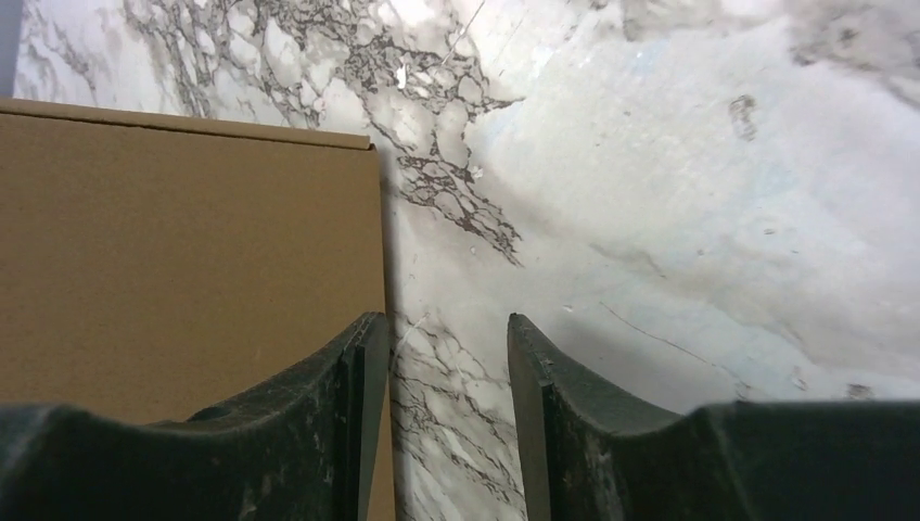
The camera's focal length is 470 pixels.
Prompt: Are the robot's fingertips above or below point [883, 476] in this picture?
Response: above

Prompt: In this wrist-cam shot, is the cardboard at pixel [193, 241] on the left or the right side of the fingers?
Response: left

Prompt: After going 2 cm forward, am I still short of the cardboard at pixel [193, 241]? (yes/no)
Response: yes

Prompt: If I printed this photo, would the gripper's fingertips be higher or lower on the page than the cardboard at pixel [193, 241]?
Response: lower

